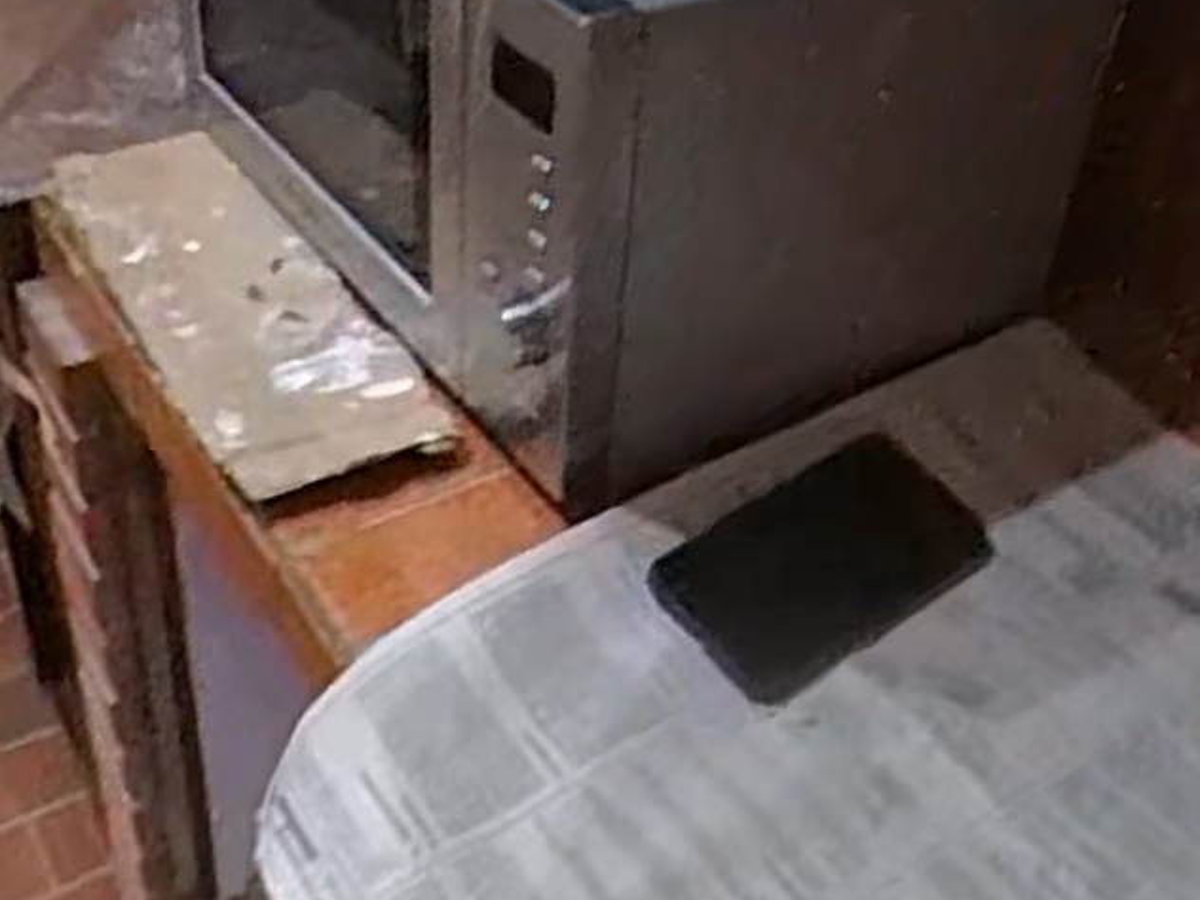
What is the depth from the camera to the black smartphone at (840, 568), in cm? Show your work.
Edges: (699, 644), (945, 483)
Physical size across the line of sight ≈ 13.7 cm
Size in the image = √((945 - 699)² + (644 - 483)²) = 294 px
Focal length ≈ 1460 px
Distance from the camera = focal length · physical size / size in the image = 1460 · 13.7 / 294 = 68.0 cm
